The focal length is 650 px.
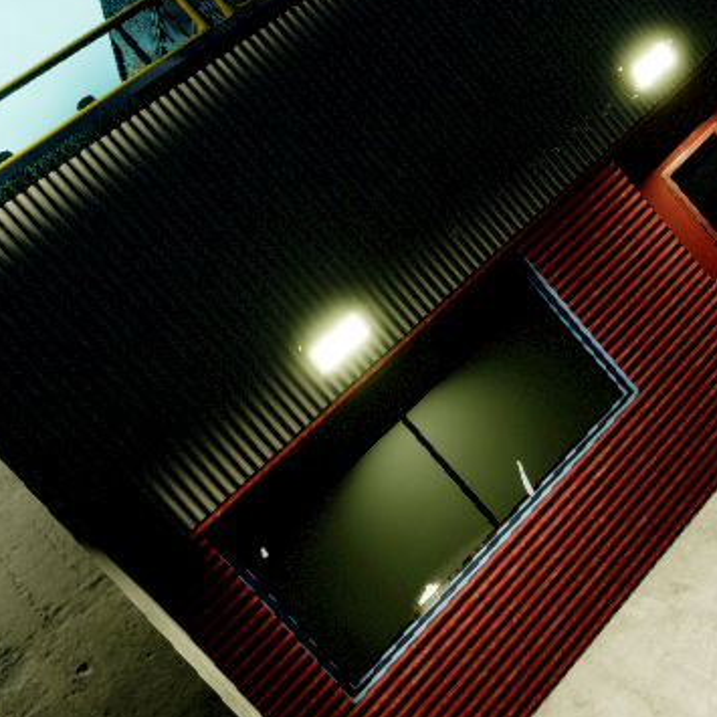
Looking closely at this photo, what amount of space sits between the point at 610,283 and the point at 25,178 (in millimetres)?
4297

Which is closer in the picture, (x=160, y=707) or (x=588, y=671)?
(x=160, y=707)

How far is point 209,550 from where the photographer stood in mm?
4248

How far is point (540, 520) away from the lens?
4.77 m

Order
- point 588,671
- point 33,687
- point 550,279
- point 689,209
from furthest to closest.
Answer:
point 689,209, point 550,279, point 588,671, point 33,687

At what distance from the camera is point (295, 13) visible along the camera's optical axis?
4.79 m

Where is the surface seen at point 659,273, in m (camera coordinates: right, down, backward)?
(2.47, -0.70, -5.23)

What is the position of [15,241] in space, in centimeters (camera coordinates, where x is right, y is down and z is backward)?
(-221, -76, -419)

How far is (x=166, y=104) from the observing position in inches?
177

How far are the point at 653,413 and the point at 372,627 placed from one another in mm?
2701

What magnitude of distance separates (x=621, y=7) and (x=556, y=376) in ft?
10.7

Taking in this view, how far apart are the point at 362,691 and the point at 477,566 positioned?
1.15 m

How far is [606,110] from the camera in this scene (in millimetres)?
5293

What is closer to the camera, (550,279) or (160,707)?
(160,707)

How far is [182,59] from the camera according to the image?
4293 mm

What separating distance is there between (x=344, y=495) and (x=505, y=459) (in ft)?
4.16

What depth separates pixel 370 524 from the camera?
4.62 meters

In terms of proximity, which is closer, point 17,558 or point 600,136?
point 17,558

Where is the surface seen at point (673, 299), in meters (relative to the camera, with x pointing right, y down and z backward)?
(2.58, -0.48, -5.23)

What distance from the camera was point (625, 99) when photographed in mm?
5346

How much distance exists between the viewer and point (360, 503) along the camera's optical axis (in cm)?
462

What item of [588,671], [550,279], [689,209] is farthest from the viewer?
[689,209]

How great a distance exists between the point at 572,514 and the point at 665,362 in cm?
145
